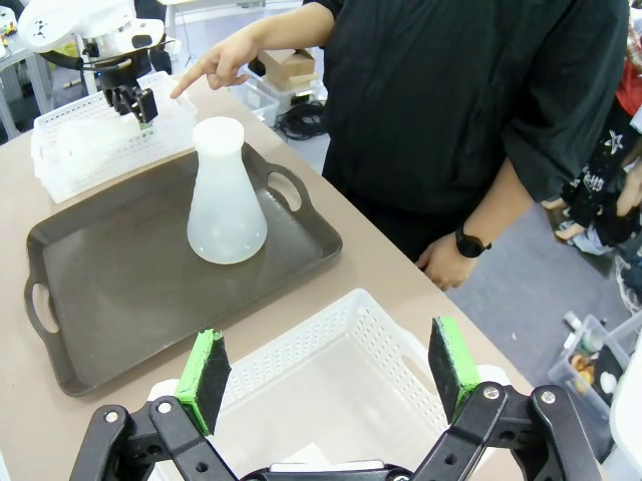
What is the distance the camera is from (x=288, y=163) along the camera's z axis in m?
0.58

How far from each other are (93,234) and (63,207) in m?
0.10

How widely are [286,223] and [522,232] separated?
162.7cm

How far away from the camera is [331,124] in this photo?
62.5 centimetres

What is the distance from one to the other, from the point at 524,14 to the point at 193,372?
482 mm

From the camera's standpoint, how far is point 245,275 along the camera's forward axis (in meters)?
0.45

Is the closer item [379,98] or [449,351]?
[449,351]

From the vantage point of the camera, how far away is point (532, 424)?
82 mm

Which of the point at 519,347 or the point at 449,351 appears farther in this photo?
the point at 519,347

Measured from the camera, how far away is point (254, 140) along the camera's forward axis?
61.7 centimetres

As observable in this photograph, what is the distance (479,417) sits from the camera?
0.08 metres

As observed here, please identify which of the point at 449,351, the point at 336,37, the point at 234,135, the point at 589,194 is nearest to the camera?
the point at 449,351

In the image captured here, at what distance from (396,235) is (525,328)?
42.07 inches

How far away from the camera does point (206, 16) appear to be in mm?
3614

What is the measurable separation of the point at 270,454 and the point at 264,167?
0.40 m

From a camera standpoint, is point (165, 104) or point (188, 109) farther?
point (165, 104)

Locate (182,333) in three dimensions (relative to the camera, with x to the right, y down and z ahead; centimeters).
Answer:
(-16.0, 9.7, 39.0)

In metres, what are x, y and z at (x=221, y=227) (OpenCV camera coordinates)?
(-0.117, -0.024, 0.410)

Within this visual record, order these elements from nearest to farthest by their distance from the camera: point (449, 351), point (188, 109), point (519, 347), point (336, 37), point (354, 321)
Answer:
point (449, 351) → point (354, 321) → point (336, 37) → point (188, 109) → point (519, 347)

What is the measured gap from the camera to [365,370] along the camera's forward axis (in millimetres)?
391

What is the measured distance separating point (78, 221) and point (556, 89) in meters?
0.68

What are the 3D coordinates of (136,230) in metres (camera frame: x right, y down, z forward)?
(-0.261, -0.025, 0.470)

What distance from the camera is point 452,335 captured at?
0.12 meters
